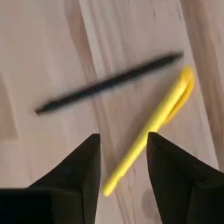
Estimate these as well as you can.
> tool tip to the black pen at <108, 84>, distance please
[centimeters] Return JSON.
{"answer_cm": 9.5}
